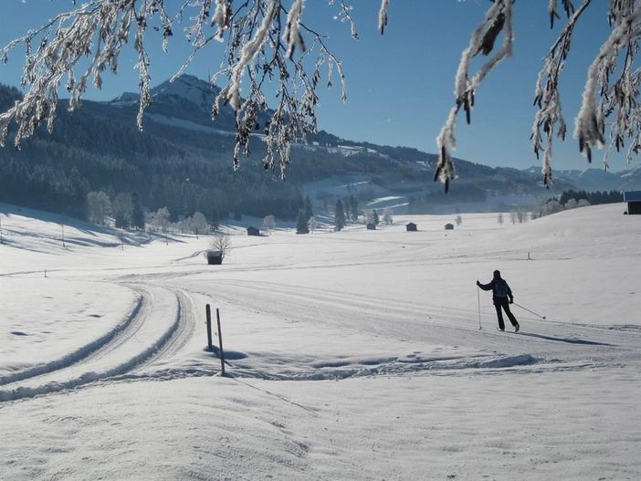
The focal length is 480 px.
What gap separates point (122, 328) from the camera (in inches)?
643

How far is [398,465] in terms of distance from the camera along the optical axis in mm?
5738

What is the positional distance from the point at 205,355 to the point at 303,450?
637cm

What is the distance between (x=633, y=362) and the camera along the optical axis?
38.1ft

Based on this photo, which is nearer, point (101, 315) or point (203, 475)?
point (203, 475)

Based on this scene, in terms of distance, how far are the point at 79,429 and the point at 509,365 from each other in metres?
9.43

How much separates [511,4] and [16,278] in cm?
3697

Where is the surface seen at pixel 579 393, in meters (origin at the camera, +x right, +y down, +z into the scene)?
(4.86, 2.88, 8.95)

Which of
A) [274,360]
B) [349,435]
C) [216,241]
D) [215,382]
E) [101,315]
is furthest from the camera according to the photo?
[216,241]

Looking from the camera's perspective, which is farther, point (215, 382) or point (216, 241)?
point (216, 241)

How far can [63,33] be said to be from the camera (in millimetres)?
4414

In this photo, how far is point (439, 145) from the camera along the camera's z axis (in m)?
2.39

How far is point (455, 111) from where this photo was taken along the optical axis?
235 cm

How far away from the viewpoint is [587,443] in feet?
20.8

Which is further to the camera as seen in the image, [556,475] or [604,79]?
[556,475]

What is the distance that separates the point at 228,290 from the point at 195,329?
11615 mm

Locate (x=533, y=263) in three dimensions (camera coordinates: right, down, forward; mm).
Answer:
(18220, 1951, 40750)

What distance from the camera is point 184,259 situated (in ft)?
223

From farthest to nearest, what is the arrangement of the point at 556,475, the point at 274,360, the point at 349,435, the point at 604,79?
1. the point at 274,360
2. the point at 349,435
3. the point at 556,475
4. the point at 604,79

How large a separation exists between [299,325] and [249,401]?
9.07 meters

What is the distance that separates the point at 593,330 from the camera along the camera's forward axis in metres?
15.7

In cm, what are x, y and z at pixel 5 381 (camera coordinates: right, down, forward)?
(-622, 277, 941)

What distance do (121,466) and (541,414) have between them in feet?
20.3
